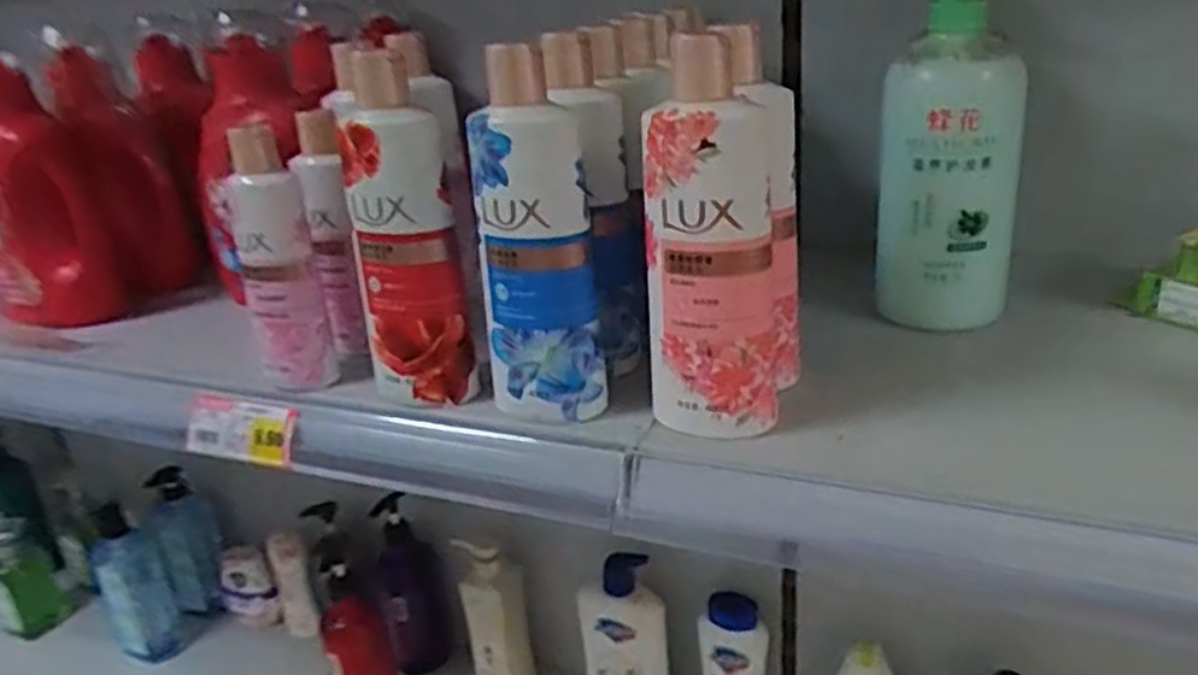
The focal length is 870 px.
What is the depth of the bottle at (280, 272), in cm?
56.2
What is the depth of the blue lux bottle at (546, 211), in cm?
49.0
